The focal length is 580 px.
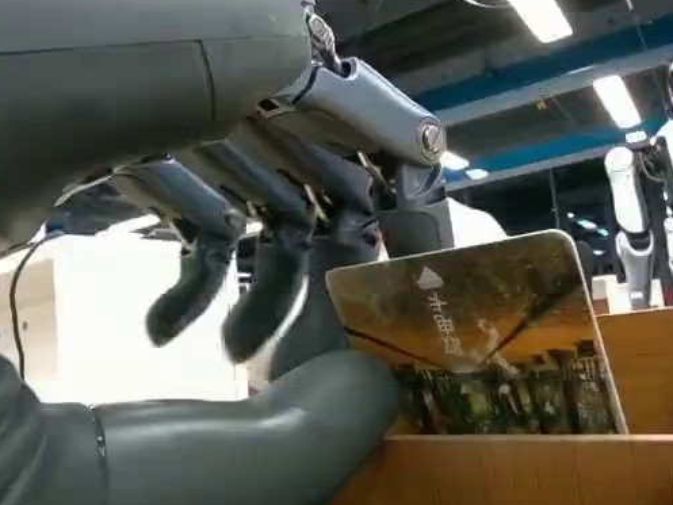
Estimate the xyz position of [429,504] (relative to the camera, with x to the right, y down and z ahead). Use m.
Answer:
(0.016, 0.043, 0.098)

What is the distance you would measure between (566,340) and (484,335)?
0.013 meters

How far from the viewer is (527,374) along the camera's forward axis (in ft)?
0.279

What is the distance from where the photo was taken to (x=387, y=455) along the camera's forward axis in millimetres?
103

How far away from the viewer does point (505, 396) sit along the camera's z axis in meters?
0.089

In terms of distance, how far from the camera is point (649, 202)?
4.999 ft

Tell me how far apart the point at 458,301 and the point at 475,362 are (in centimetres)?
1.1

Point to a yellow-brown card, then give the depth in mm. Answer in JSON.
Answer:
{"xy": [484, 337], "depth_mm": 87}

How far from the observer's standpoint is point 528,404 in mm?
87

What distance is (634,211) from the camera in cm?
148.6

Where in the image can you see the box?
(572, 500)

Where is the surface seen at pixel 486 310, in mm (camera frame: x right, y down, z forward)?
(23, 9, 85)

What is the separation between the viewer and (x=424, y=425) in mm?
103

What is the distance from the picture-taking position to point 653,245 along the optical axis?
1.492 metres
